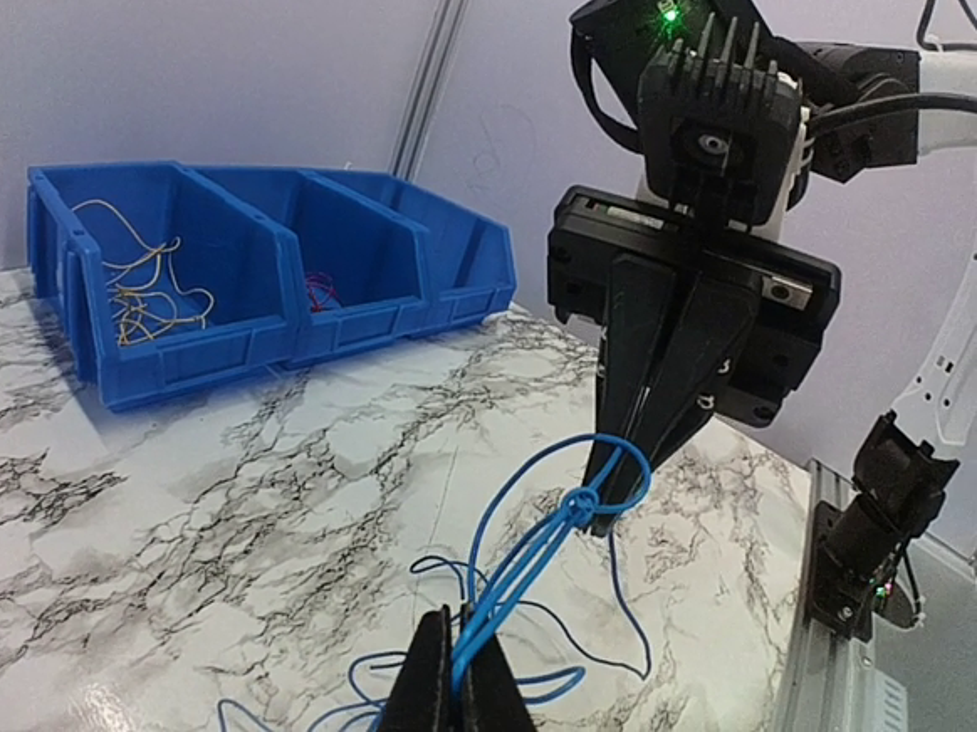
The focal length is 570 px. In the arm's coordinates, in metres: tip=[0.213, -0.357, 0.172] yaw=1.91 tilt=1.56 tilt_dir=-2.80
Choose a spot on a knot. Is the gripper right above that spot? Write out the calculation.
Knot: at (581, 506)
Going straight down, the gripper lands: below the image
Error right in the image: about 0.035 m
Error up in the image: about 0.047 m
Image right, in the arm's axes = (cos(yaw), sin(yaw)) = (cos(1.91), sin(1.91)) = (-0.333, 0.943)
Image up, in the arm's axes = (-sin(yaw), cos(yaw)) = (-0.943, -0.333)
Move = error right * image right + error up * image up = 0.035 * (-0.333, 0.943) + 0.047 * (-0.943, -0.333) = (-0.056, 0.017) m
Target = tip + move = (0.213, -0.357) + (-0.056, 0.017) = (0.157, -0.340) m
Length of the move = sqrt((-0.056)^2 + 0.017^2) = 0.059 m
Lined up (within 0.02 m)? 0.059 >= 0.02, so no
